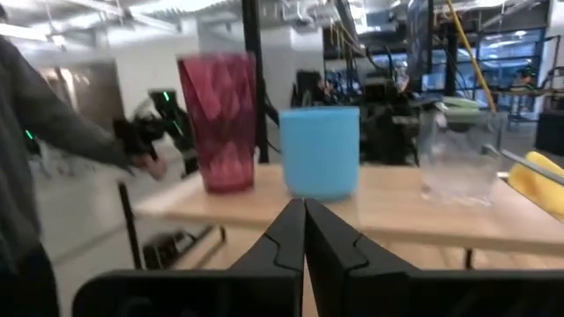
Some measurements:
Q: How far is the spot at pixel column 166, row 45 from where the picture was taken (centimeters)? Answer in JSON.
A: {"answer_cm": 349.5}
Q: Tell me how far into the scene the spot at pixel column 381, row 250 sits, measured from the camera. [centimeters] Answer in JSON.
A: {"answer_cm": 6.7}
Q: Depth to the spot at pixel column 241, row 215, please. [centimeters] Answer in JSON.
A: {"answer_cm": 27.2}
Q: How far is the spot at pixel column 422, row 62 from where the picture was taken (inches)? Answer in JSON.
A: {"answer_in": 43.4}
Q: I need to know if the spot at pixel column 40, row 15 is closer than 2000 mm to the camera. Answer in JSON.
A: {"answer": false}
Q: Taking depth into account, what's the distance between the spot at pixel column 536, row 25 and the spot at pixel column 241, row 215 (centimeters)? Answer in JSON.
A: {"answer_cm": 504.4}
